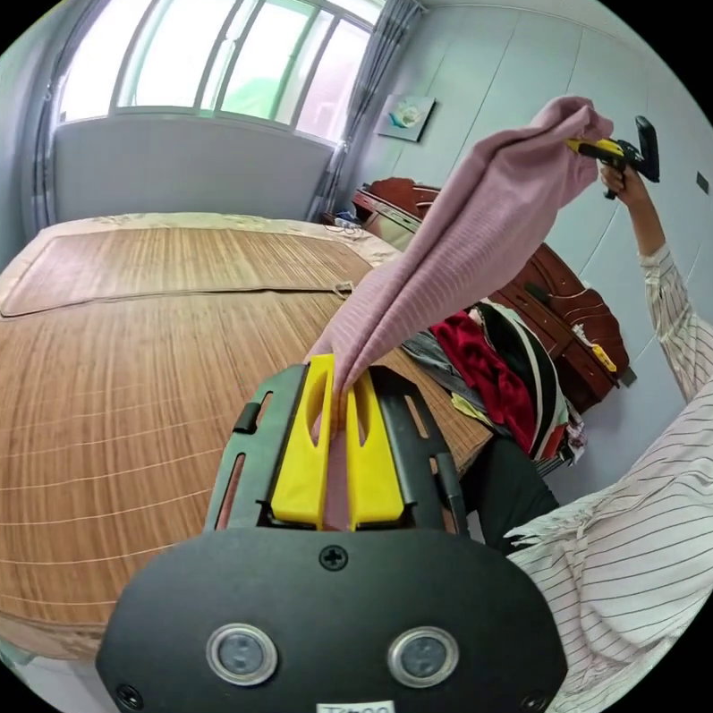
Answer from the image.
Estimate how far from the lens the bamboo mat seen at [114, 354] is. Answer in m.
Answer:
0.539
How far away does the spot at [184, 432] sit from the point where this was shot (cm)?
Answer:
50.6
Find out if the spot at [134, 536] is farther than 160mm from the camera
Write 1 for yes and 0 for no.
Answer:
1
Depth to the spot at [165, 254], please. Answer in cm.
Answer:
101.2
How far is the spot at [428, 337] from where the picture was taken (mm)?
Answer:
1124
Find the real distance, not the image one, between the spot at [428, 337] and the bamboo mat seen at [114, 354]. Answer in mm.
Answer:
1206
